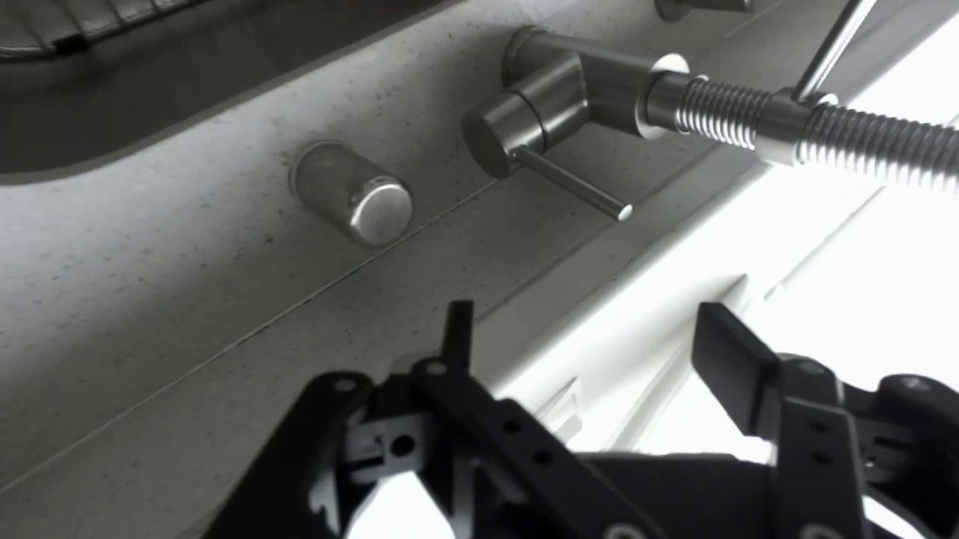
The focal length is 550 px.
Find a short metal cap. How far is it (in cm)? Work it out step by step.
Location: (353, 195)
Edge pixels: (331, 226), (372, 163)
Apparent size = √((372 - 331)² + (226 - 163)²) = 75 px
True size ≈ 4.0 cm
Distance = focal length × true size / apparent size = 550 × 4.0 / 75 = 29.3 cm
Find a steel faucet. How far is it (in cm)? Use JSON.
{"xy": [610, 81], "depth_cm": 31.4}
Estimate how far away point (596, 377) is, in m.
0.28
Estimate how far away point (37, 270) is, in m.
0.26
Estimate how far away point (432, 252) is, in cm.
36.6
